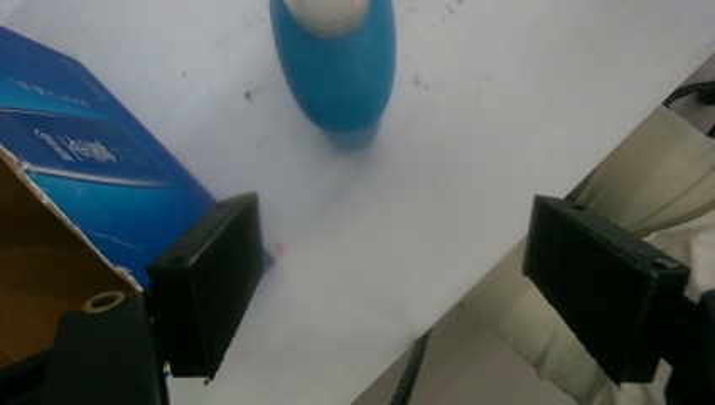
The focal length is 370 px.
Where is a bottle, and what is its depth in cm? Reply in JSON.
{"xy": [338, 64], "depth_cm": 14.4}
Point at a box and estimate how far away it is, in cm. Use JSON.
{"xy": [93, 178], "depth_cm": 19.6}
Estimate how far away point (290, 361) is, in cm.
33.1
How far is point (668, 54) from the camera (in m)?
0.30
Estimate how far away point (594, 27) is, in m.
0.30
